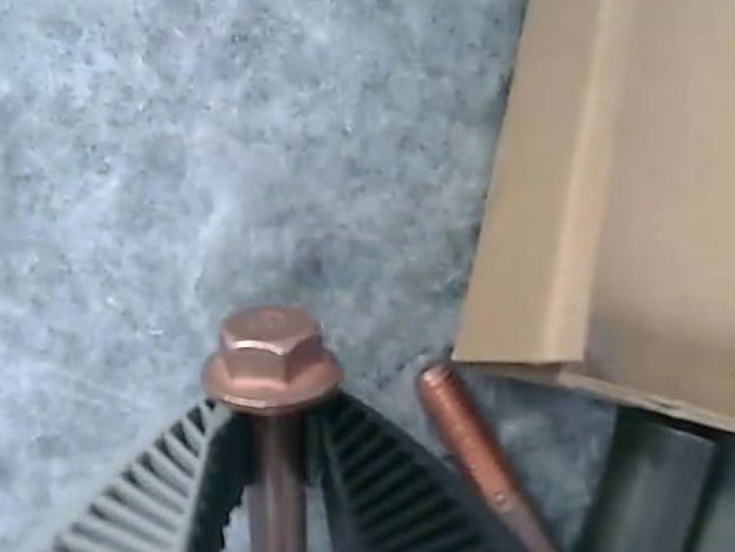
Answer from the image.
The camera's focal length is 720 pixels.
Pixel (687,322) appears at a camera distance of 14 cm.
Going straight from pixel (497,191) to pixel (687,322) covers 5 cm.
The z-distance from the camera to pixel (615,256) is 14 cm.
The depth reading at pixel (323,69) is 14 cm.
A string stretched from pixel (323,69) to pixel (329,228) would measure 3 cm.
